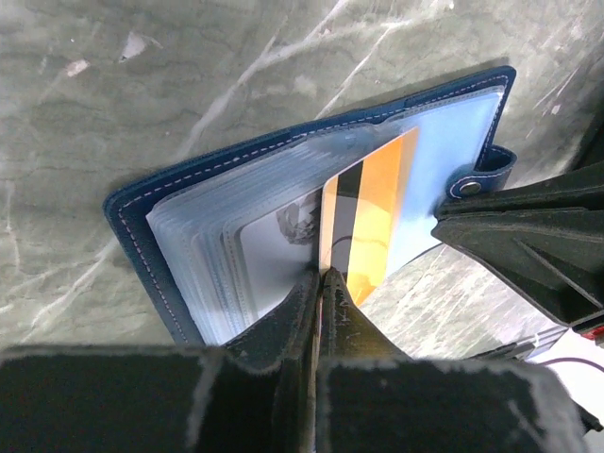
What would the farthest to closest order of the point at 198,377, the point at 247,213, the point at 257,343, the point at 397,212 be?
the point at 397,212 → the point at 247,213 → the point at 257,343 → the point at 198,377

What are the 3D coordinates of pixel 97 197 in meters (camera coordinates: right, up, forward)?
(-0.055, 0.008, 0.116)

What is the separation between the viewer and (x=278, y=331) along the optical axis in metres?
0.088

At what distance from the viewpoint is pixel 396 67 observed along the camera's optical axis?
0.136 metres

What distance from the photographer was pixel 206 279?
0.126m

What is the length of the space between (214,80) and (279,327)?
0.219 ft

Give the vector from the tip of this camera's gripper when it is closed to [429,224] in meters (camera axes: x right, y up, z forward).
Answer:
(0.056, 0.020, 0.050)

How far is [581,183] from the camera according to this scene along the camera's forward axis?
162mm

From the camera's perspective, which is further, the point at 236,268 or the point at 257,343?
the point at 236,268

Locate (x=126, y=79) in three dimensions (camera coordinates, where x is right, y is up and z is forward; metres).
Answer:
(-0.041, 0.035, 0.100)

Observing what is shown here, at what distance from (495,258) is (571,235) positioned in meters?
0.039

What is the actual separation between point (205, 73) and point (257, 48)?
0.050 feet

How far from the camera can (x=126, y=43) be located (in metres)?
0.095

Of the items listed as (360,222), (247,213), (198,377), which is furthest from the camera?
(360,222)

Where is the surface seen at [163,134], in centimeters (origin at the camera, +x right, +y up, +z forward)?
(-3.7, 2.5, 11.3)

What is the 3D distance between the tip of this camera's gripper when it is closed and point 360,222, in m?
0.024

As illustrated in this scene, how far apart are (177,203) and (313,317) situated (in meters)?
0.050

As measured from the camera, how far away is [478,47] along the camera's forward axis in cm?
14.8

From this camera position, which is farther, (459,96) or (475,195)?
(475,195)

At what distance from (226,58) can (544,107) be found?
6.73 inches

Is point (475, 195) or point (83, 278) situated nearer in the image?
point (83, 278)

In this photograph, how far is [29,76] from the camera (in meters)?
0.091

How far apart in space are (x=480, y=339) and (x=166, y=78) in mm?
432

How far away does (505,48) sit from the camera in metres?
0.156

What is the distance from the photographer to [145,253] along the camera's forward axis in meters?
0.128

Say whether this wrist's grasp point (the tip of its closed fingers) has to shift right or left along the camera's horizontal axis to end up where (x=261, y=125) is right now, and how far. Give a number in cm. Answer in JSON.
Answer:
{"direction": "left", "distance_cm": 2.0}

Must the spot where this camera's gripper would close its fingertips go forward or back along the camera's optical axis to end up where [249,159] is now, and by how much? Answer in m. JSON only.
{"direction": "back", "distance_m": 0.022}
